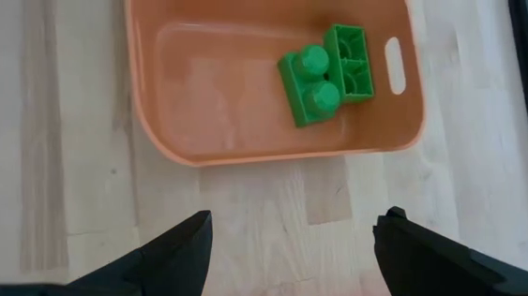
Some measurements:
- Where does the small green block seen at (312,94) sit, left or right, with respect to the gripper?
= right
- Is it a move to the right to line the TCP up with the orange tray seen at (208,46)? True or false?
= false
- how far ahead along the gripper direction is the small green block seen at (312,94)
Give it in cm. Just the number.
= 15.4
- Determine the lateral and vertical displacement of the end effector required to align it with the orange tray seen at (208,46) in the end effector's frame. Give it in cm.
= left: 5.4 / up: 6.3
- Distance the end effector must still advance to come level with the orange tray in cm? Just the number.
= 17.9
